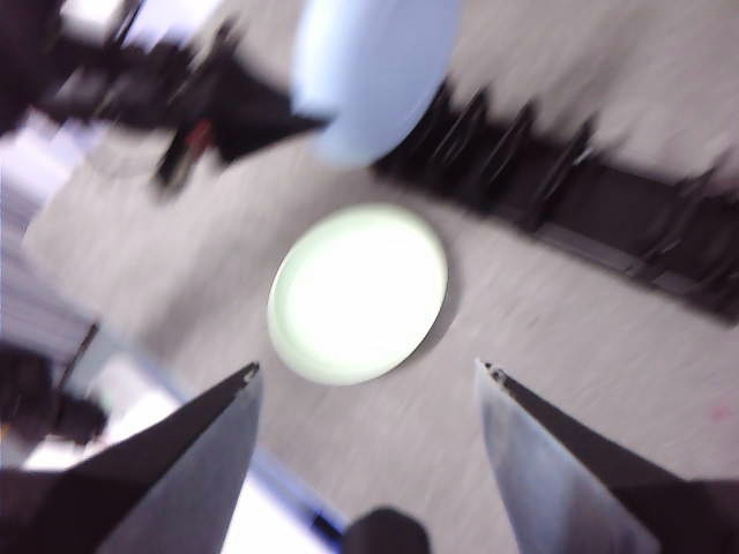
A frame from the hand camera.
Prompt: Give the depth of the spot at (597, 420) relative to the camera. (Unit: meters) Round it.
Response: approximately 0.44 meters

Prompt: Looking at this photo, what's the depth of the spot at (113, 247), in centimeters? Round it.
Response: approximately 75 centimeters

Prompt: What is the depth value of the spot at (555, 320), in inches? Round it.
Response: approximately 19 inches

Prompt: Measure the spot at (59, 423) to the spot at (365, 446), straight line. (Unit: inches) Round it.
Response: approximately 13 inches

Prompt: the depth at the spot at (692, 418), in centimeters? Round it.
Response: approximately 42 centimeters

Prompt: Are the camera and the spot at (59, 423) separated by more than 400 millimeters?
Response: yes

